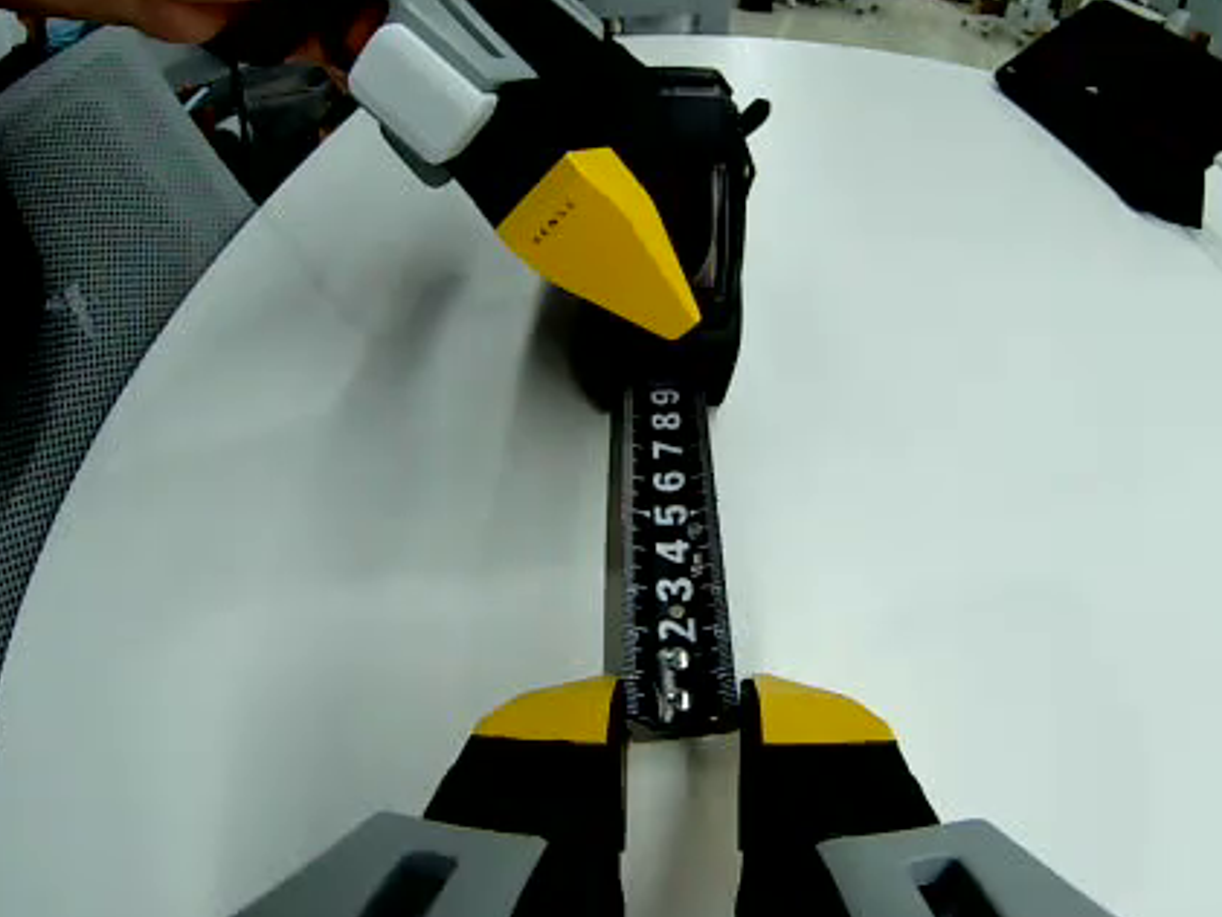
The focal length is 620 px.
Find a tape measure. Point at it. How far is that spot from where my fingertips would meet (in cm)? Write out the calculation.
Where the fingertips would meet: pixel (705, 656), depth: about 12.5 cm
Tape measure: pixel (674, 607), depth: about 11.9 cm
Forward = object depth - fingertip depth = 11.9 - 12.5 = -0.6 cm
Right of the fingertips: about -0.7 cm
Down from the fingertips: about -1.5 cm
Distance = sqrt(forward^2 + right^2 + down^2) = sqrt((-0.6)^2 + (-0.7)^2 + (-1.5)^2) = 1.8 cm
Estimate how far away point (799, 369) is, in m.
0.200
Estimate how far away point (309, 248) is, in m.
0.247
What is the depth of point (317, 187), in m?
0.293
